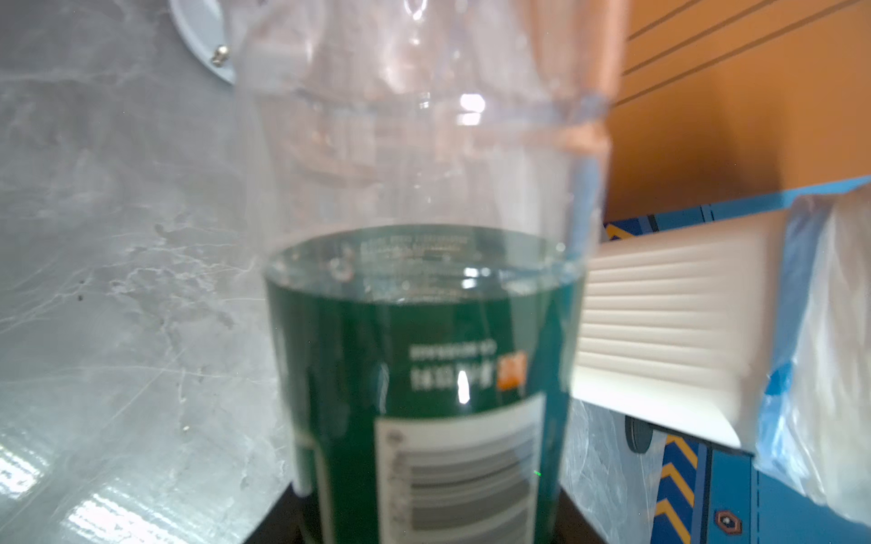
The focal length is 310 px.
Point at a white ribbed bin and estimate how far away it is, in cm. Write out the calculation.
Pixel: (672, 363)
Edges: (663, 426), (693, 227)
Size in pixels = √((693 − 663)² + (426 − 227)²) = 201 px
Physical size ≈ 19.8 cm
Distance = focal length × physical size ÷ size in pixels = 310 × 19.8 ÷ 201 = 30.5 cm
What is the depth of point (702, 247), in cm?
30.9
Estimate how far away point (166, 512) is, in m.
0.182
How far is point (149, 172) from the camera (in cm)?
18.7
